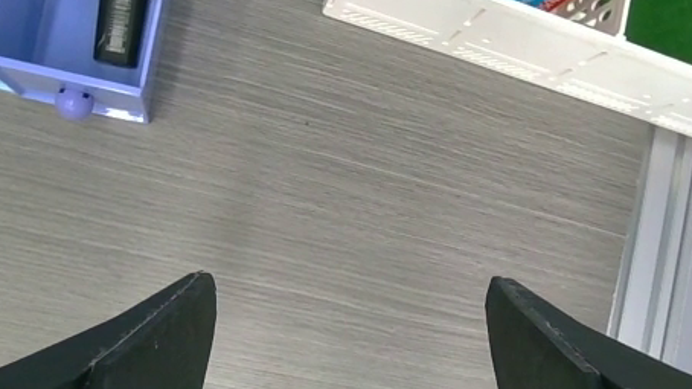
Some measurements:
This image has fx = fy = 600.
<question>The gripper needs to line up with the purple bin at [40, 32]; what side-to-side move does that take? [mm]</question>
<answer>186 millimetres left, approximately.</answer>
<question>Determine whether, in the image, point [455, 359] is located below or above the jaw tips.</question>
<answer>In the image, point [455, 359] is below the jaw tips.</answer>
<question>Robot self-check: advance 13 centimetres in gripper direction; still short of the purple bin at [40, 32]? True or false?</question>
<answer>True</answer>
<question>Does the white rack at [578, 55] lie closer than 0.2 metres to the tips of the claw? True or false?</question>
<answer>False</answer>
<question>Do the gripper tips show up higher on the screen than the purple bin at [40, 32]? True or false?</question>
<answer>False.</answer>
